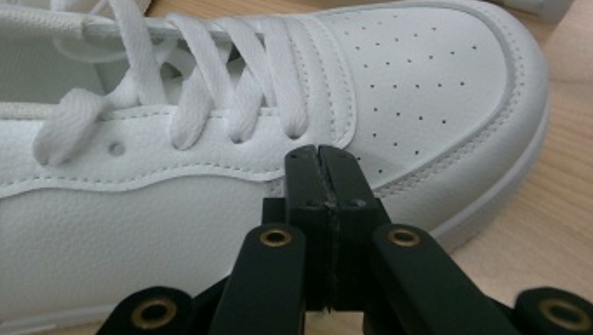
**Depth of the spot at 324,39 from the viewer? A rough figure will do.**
144mm

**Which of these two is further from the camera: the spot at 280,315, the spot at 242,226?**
the spot at 242,226

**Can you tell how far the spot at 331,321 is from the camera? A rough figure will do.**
148mm

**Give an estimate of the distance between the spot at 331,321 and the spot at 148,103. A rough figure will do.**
105mm

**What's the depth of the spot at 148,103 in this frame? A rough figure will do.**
112mm

